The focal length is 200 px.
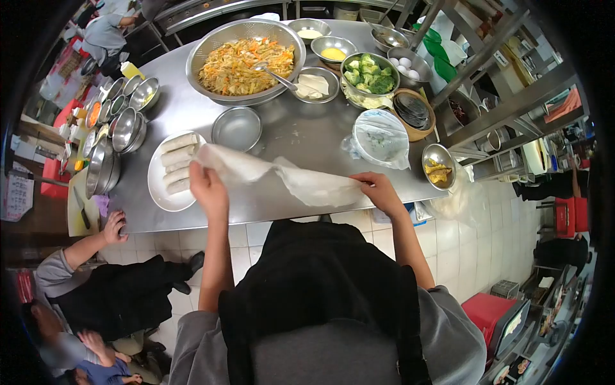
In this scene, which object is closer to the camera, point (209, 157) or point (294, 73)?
point (209, 157)

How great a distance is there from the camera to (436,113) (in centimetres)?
55.7

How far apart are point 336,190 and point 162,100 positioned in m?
0.760

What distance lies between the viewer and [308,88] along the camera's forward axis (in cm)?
53.7

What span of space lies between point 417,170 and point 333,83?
1.285 feet

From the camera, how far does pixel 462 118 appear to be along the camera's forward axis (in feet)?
1.725

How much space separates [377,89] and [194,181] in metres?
0.488

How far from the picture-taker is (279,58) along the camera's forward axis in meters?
0.456

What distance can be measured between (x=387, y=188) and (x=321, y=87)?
1.244ft

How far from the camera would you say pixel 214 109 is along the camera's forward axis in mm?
574

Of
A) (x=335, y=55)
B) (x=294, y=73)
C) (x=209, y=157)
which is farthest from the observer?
(x=335, y=55)

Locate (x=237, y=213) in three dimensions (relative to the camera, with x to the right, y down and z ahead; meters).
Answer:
(-0.182, 0.039, 0.543)

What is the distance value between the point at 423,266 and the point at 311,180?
31.1cm

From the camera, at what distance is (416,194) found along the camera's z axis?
54.5cm

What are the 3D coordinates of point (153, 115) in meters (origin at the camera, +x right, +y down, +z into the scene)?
(-0.594, -0.339, 0.568)

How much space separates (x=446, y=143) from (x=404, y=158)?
0.770 ft

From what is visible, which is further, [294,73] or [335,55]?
[335,55]

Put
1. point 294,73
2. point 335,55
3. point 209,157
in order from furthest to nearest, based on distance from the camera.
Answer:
point 335,55 > point 294,73 > point 209,157

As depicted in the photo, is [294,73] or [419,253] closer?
[419,253]

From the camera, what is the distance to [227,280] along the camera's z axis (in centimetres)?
33.9

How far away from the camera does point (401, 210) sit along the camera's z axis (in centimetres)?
36.8

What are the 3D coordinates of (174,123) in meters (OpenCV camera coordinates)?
(-0.458, -0.276, 0.564)

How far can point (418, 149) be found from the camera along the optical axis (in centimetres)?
57.1
